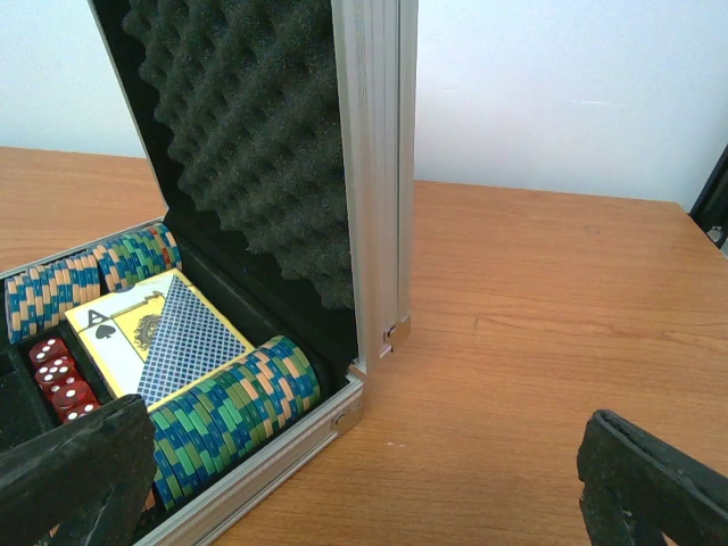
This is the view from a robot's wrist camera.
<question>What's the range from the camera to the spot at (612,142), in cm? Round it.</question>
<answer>approx. 41 centimetres</answer>
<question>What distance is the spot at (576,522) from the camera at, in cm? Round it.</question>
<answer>approx. 19 centimetres</answer>
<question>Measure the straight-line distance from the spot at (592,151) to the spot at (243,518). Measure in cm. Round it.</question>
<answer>approx. 42 centimetres</answer>
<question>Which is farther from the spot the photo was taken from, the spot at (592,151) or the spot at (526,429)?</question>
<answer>the spot at (592,151)</answer>
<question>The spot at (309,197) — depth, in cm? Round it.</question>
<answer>approx. 18 centimetres</answer>
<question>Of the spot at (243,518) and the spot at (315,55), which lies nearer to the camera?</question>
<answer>the spot at (315,55)</answer>
